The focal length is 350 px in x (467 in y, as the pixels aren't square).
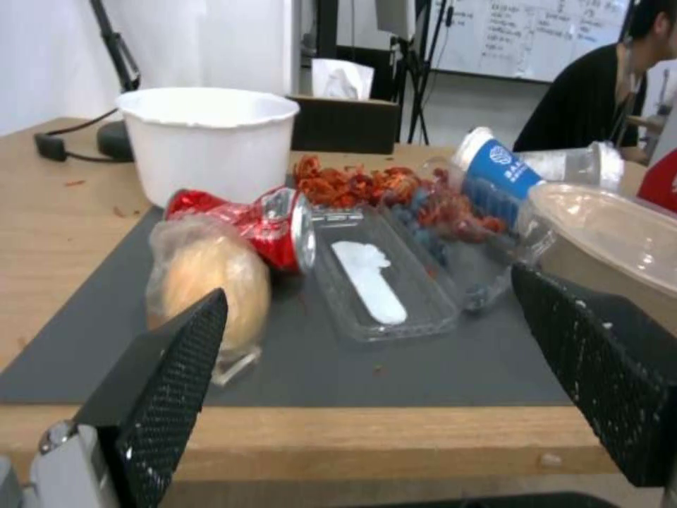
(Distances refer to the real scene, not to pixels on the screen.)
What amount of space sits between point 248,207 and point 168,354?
22.3 cm

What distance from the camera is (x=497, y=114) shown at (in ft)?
9.325

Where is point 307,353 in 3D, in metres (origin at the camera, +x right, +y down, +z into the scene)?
(-0.022, 0.052, 0.264)

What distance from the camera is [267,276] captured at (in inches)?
10.69

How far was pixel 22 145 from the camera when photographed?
586 millimetres

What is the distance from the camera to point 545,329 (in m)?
0.103

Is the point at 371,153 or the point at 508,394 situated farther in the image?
the point at 371,153

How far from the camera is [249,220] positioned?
0.993 feet

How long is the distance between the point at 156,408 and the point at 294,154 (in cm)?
63.4

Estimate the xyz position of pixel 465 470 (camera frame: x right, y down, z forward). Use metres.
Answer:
(0.080, 0.097, 0.214)

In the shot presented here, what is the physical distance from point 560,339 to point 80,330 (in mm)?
308

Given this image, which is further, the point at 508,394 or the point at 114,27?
the point at 114,27

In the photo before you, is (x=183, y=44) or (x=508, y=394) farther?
(x=183, y=44)

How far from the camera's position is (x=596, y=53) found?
1.640 meters

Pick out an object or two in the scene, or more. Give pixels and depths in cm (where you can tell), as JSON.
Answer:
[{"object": "plastic-wrapped tan ball", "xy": [207, 283]}, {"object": "crushed red can", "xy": [264, 222], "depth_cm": 30.3}]

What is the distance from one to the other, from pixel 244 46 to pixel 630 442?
0.760 meters

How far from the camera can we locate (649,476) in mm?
70

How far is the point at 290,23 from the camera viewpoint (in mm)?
701
